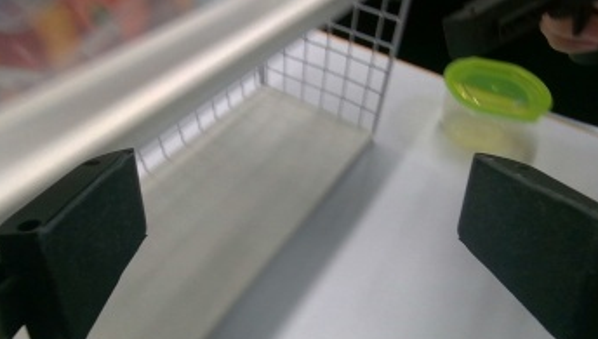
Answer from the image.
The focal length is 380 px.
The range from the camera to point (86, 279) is 71 mm.
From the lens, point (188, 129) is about 406 mm away.
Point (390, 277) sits 314 mm from the camera.
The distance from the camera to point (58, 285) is 63 mm.
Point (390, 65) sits 371 mm from the camera.
